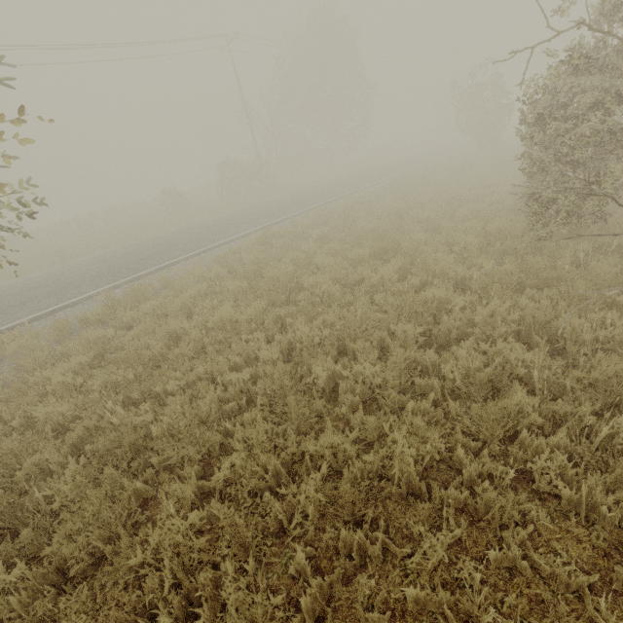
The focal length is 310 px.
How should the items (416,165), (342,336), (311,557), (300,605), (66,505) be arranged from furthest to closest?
(416,165) > (342,336) > (66,505) > (311,557) > (300,605)

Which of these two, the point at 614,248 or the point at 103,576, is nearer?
the point at 103,576

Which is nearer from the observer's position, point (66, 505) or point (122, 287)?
point (66, 505)

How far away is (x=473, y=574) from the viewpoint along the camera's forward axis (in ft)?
8.13

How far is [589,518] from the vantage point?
2721 millimetres

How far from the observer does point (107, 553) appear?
313 centimetres

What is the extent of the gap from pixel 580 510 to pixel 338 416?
2.56 meters

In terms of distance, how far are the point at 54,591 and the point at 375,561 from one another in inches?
115

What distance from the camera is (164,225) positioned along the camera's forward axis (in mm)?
21531

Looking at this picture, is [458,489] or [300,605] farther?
[458,489]

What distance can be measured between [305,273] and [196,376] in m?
4.36

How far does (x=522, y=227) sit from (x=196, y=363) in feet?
28.6

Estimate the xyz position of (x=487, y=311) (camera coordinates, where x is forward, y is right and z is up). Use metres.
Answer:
(4.80, 2.71, 0.01)

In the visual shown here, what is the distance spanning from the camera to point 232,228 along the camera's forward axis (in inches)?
619

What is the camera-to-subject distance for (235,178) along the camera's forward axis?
30.0 metres

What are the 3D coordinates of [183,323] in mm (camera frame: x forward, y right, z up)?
(6645, -2730, -260)

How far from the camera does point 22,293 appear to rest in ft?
38.4

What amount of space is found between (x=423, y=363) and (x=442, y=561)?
2.46m

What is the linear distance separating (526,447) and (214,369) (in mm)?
4277

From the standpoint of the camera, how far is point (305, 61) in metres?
32.4

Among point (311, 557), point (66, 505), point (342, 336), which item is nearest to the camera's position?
point (311, 557)

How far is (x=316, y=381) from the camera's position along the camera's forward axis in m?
4.68
